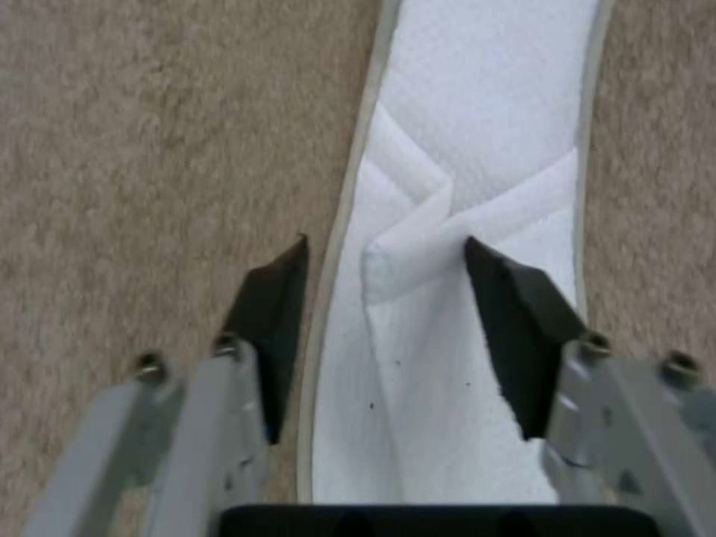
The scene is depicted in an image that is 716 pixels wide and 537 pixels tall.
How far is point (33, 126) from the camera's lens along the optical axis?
13.5 cm

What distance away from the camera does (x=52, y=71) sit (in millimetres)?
135

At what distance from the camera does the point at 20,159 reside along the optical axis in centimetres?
13.5

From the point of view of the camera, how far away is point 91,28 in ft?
0.45

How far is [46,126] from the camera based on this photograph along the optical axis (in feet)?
0.44

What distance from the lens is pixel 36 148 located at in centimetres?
13.5

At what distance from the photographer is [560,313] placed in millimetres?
90

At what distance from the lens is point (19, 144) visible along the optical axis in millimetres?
135

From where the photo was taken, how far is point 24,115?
135 millimetres
